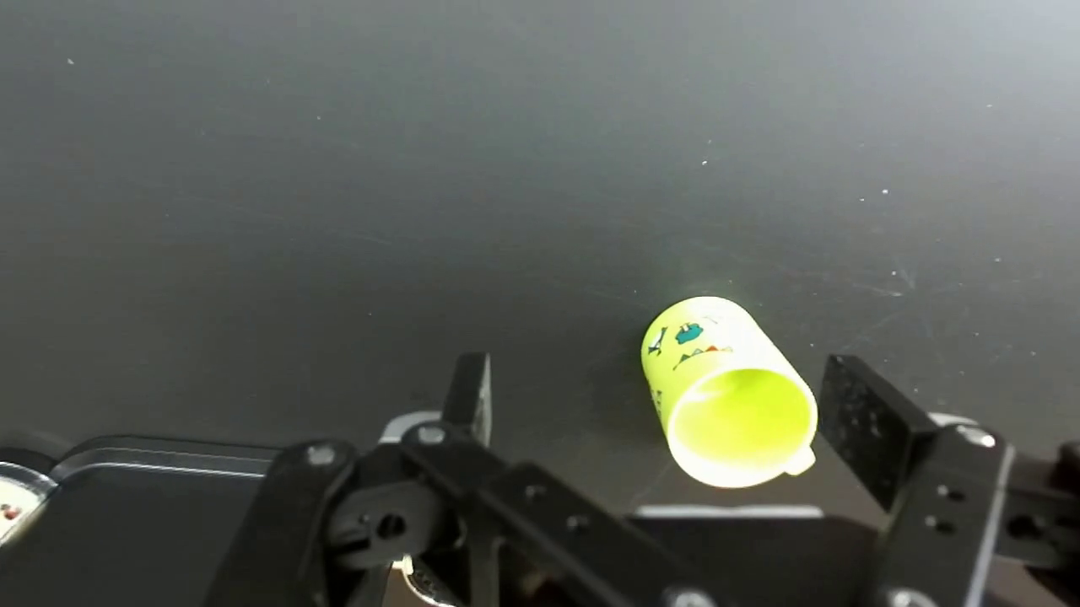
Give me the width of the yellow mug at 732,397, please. approximately 8.1cm
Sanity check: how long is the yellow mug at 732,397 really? approximately 12.4cm
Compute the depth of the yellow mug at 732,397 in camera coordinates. approximately 43.4cm
